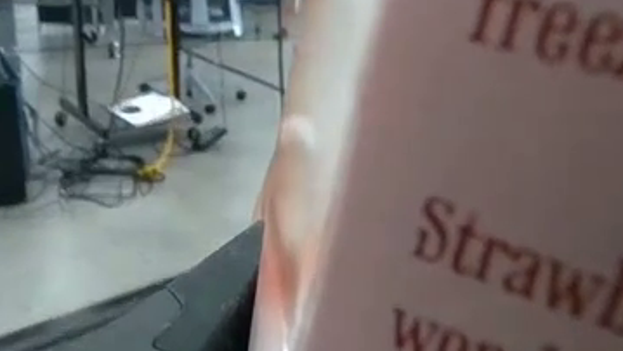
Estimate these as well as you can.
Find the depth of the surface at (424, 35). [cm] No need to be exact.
4 centimeters
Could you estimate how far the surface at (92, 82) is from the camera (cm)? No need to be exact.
317 centimeters
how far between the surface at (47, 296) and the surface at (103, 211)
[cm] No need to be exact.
54 centimeters
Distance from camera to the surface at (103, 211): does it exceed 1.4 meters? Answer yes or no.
yes
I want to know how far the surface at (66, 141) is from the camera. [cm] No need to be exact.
264 centimeters
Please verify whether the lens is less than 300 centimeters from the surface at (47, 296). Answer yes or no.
yes
